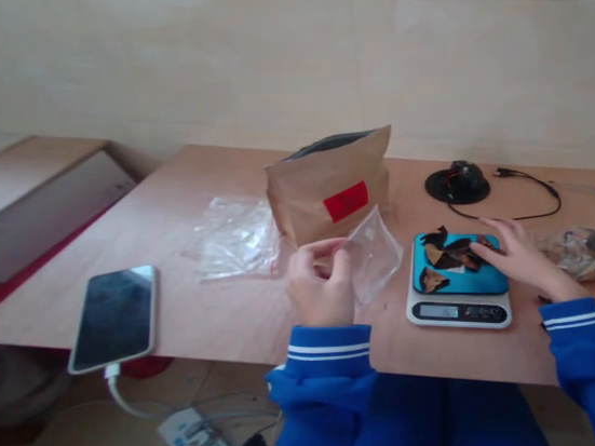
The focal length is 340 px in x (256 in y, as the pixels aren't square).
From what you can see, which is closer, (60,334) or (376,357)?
(376,357)

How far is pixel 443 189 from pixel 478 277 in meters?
0.249

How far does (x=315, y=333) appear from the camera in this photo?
31.8 centimetres

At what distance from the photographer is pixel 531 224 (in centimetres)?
48.9

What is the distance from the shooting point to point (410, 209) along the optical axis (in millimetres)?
581

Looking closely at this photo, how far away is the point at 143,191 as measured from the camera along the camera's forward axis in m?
0.754

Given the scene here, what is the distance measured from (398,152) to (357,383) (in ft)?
1.751

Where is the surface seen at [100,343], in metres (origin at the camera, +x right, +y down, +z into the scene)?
(-0.208, 0.181, 0.505)

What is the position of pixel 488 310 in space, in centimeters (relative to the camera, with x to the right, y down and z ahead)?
(23.5, 15.2, 39.6)

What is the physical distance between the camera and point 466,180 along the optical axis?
559 millimetres

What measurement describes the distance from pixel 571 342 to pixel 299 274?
0.867 feet

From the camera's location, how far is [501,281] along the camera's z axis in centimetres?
40.1

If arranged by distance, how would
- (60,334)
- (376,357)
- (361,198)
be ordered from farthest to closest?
1. (60,334)
2. (361,198)
3. (376,357)

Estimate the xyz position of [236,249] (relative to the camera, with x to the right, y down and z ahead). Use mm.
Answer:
(-82, 52, 583)

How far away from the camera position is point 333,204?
0.474m

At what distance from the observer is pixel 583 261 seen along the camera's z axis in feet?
1.260

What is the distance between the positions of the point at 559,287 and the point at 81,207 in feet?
3.085

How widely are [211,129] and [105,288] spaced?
41.8 cm

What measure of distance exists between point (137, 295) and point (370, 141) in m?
0.399

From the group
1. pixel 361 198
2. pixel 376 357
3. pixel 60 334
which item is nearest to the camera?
pixel 376 357

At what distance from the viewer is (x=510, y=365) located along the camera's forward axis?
0.360m

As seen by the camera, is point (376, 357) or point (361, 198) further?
point (361, 198)
